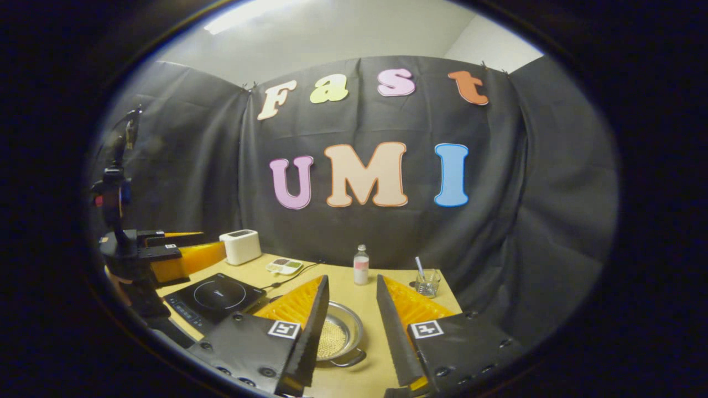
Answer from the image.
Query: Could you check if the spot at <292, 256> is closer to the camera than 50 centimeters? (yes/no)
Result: No
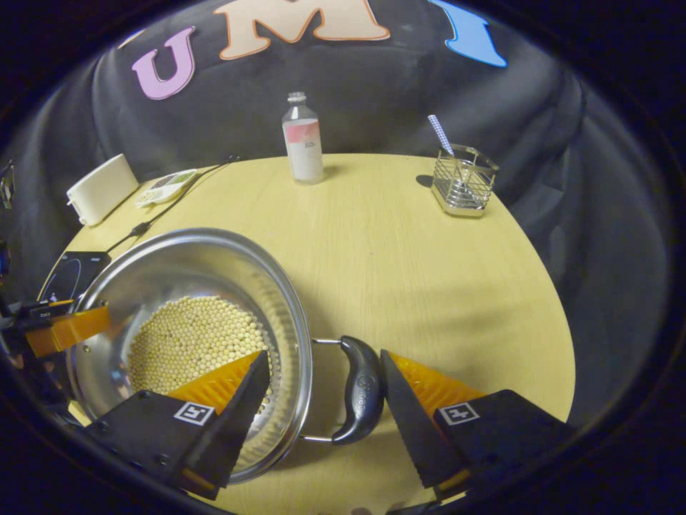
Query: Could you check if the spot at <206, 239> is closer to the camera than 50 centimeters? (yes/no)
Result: Yes
